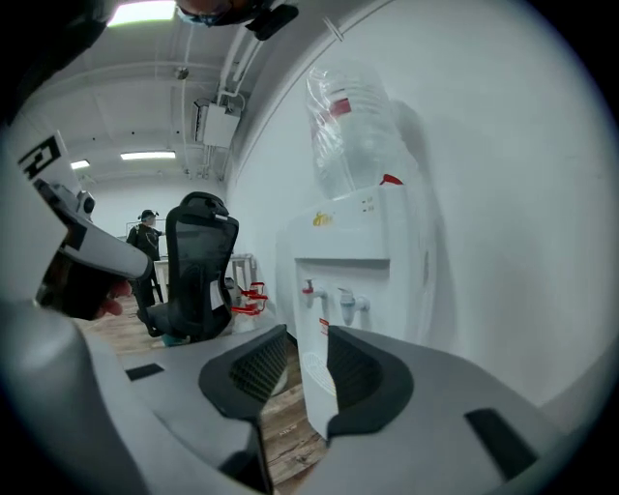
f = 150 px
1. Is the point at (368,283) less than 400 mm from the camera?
yes
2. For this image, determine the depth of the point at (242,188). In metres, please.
1.918 m
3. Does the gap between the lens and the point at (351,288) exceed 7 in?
yes
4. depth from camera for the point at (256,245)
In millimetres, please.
1473 mm
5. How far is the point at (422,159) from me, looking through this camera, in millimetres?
316 mm
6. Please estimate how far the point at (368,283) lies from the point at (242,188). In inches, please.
87.2 in
